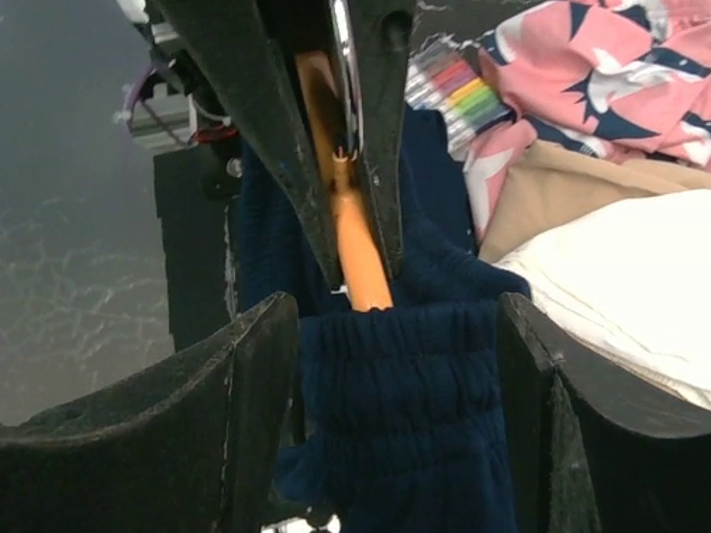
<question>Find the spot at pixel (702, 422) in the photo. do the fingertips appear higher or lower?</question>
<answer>higher</answer>
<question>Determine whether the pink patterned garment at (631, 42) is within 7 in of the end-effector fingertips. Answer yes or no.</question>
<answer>no</answer>
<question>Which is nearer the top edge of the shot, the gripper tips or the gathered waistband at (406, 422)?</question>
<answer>the gripper tips</answer>
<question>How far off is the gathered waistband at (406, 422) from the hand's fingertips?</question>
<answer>31 mm</answer>
